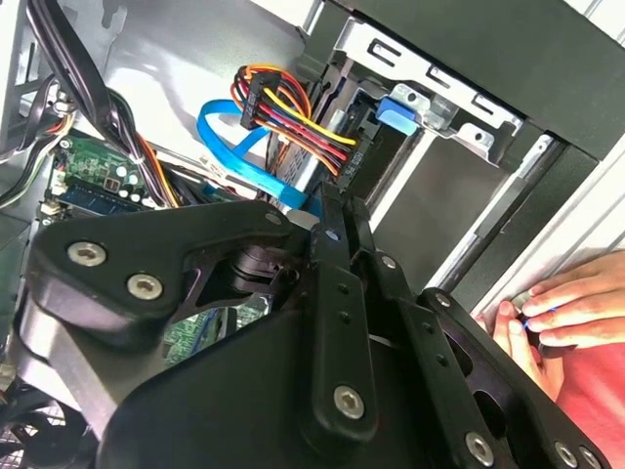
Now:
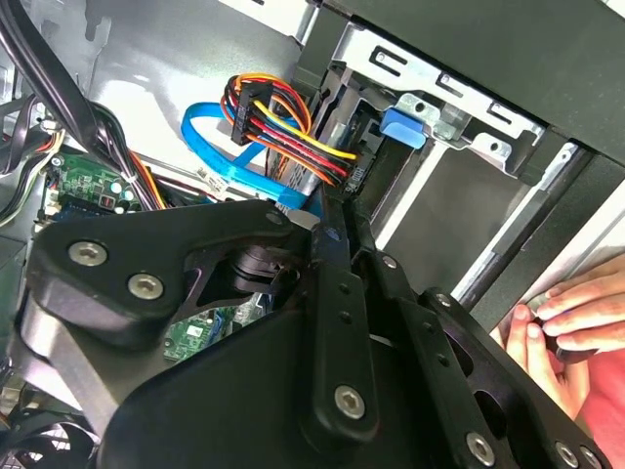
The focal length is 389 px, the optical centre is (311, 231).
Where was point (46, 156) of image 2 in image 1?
[55, 138]
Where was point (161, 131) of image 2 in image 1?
[167, 119]
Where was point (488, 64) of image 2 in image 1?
[473, 59]
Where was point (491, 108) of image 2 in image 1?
[475, 100]
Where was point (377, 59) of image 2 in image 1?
[374, 50]
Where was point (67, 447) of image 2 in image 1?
[62, 423]
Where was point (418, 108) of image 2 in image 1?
[410, 98]
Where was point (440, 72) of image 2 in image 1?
[430, 65]
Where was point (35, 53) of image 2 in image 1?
[61, 34]
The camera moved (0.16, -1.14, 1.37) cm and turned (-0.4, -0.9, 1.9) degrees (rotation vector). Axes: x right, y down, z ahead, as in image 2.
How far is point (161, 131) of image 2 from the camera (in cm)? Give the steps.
Same point in image 1: (167, 119)
Lens distortion: small
Without the rotation = (167, 119) rotated by (0.4, 0.9, -1.9) degrees = (170, 121)
Shift in y = 121 - 131 = -10 px
Pixels from centre = 121 - 231 = -110 px
Depth = (focal length * move down - pixels from centre * move ahead) / shift = (389 * (-1.14) - (-110) * 1.37) / (-10) = (-443.46 - (-150.7)) / (-10) = -292.76 / (-10) = 29.3 cm
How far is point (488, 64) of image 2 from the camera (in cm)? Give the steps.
Same point in image 1: (473, 59)
Lens distortion: small
Without the rotation = (473, 59) rotated by (0.4, 0.9, -1.9) degrees = (475, 49)
Shift in y = 49 - 64 = -15 px
Pixels from centre = 49 - 231 = -182 px
Depth = (focal length * move down - pixels from centre * move ahead) / shift = (389 * (-1.14) - (-182) * 1.37) / (-15) = (-443.46 - (-249.34)) / (-15) = -194.12 / (-15) = 12.9 cm
